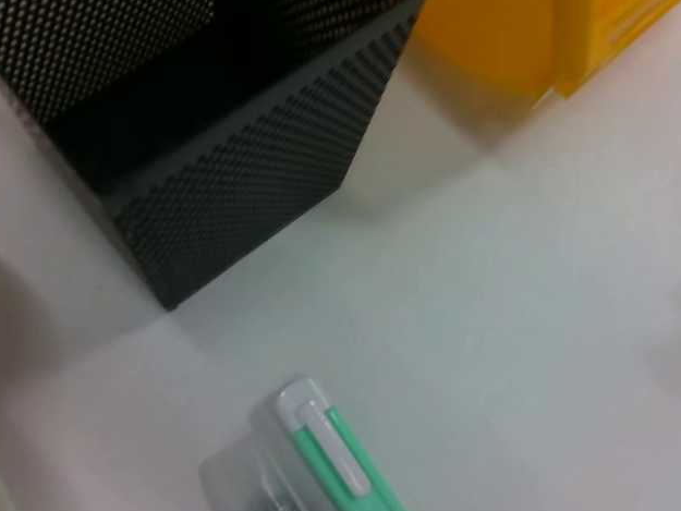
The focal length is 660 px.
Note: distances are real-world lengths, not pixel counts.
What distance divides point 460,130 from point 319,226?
0.065m

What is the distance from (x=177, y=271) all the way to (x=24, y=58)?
0.235 feet

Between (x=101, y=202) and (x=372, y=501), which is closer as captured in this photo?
(x=101, y=202)

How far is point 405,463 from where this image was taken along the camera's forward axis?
0.206 m

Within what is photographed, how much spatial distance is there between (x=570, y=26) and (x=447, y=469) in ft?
0.435

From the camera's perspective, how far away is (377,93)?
158mm

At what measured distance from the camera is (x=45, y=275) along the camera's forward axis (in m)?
0.206

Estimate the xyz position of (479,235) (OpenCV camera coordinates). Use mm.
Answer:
(48, -7, 231)

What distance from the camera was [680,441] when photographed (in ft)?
0.725

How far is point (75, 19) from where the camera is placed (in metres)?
0.181

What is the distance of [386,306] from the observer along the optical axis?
0.219 meters

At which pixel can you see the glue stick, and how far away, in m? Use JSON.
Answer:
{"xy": [339, 460], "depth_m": 0.201}

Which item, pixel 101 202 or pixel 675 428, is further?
pixel 675 428

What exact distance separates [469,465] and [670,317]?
0.089 metres

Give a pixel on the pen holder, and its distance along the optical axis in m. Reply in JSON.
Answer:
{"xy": [239, 204], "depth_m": 0.160}

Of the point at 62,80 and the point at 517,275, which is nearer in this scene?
the point at 62,80

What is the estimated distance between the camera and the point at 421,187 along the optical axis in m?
0.233

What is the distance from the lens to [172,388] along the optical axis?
0.202 m

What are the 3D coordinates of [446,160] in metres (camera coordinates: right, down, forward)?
(0.038, -0.034, 0.238)
